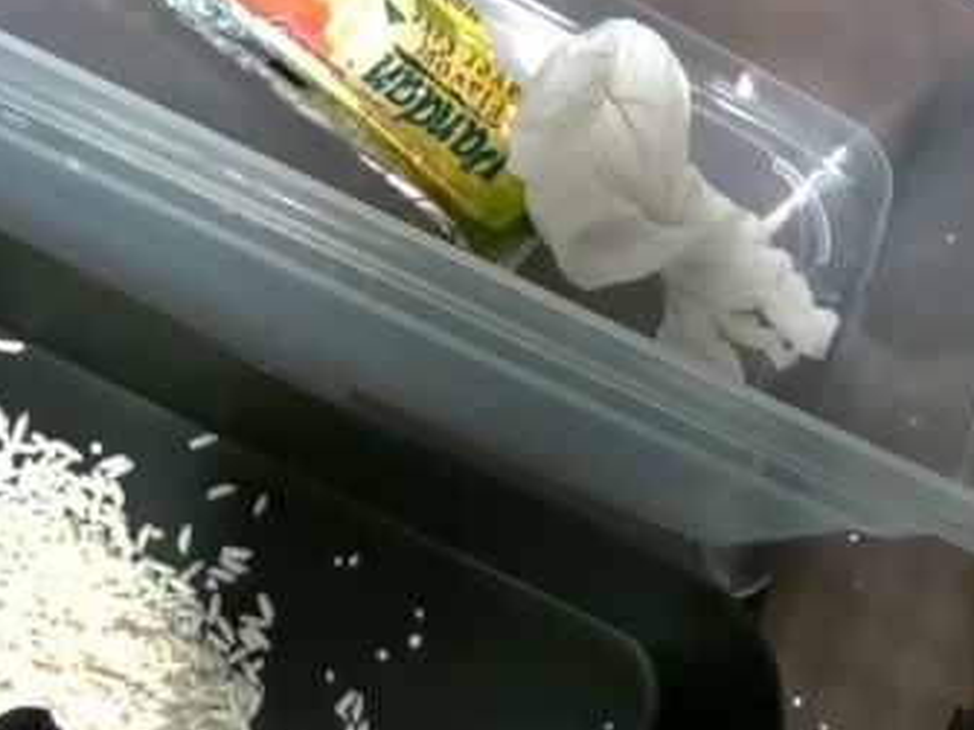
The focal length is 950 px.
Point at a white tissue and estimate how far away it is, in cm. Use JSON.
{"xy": [629, 213], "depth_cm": 19.3}
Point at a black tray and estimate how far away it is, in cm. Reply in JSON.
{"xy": [585, 641], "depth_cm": 21.9}
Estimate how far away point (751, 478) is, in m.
0.15
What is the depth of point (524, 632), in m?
0.22
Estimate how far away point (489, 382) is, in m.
0.16
